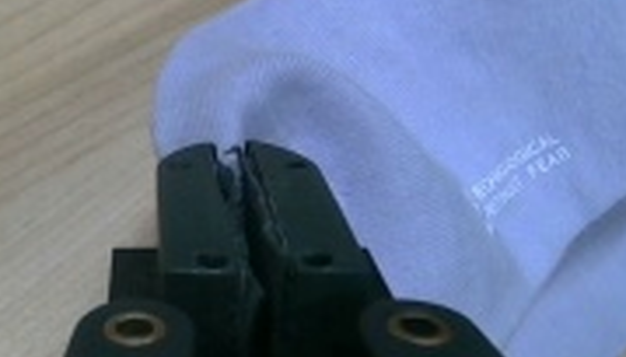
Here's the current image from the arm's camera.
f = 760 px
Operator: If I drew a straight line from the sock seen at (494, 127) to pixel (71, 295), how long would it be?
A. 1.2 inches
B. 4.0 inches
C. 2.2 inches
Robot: B
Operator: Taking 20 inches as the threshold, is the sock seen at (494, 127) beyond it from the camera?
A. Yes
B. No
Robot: B
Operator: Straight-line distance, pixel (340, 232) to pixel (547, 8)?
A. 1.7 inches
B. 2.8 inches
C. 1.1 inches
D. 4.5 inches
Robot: D
